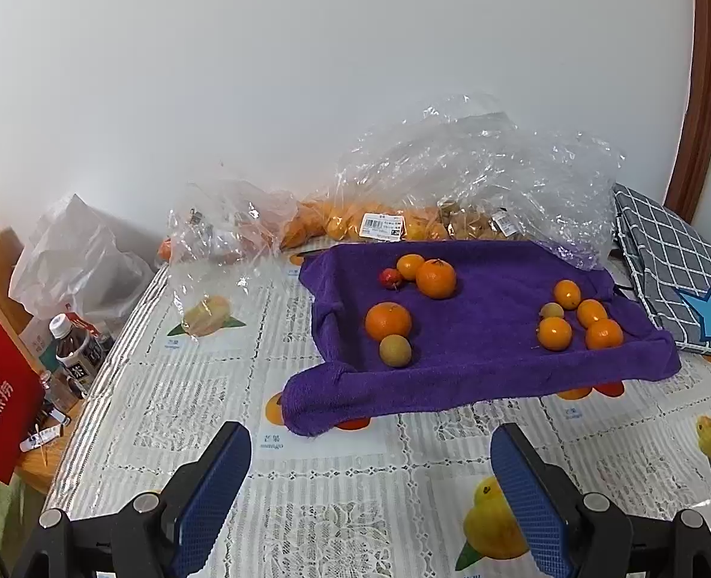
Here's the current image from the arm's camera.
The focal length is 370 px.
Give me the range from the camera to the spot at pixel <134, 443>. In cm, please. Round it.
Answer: 25
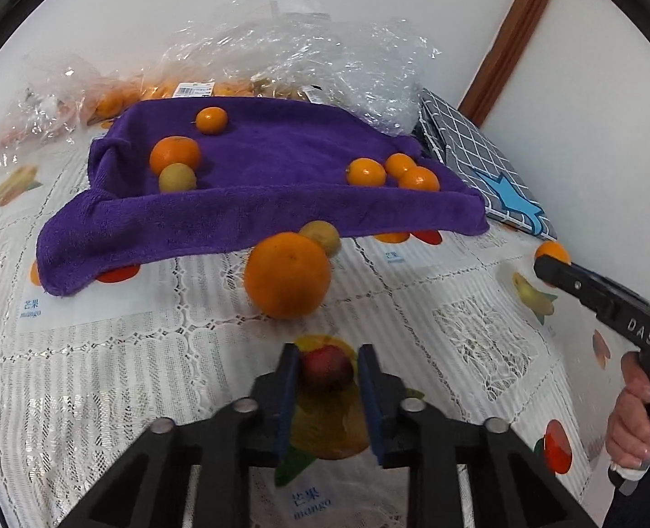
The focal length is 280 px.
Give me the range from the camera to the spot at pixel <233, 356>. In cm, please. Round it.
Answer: 12
